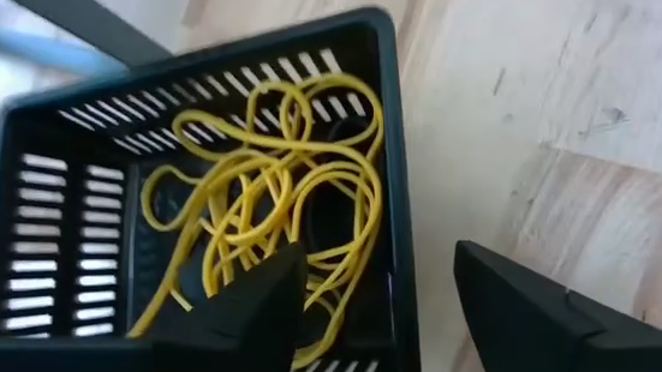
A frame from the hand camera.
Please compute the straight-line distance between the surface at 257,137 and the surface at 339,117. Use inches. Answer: Approximately 1.1 in.
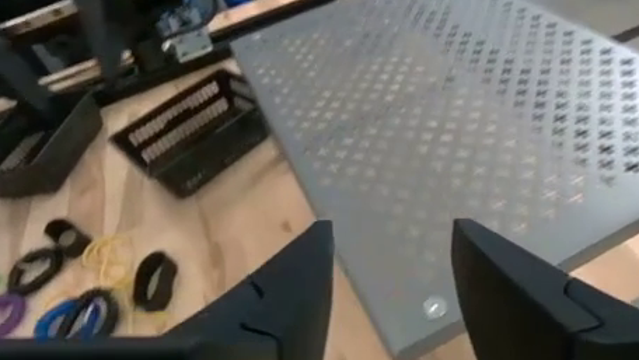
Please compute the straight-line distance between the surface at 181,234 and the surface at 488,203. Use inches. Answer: Approximately 12.6 in.
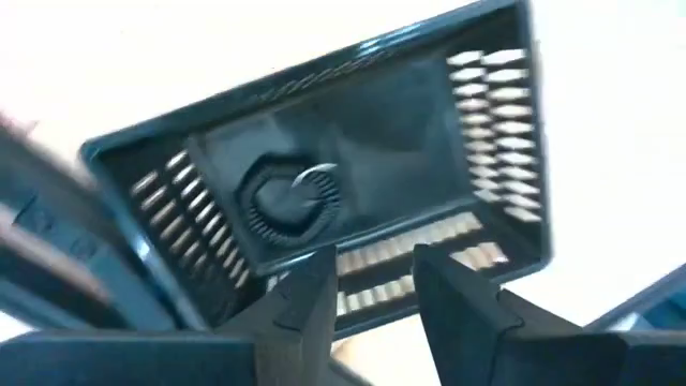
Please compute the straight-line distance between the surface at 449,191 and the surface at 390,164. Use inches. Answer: Approximately 1.4 in.
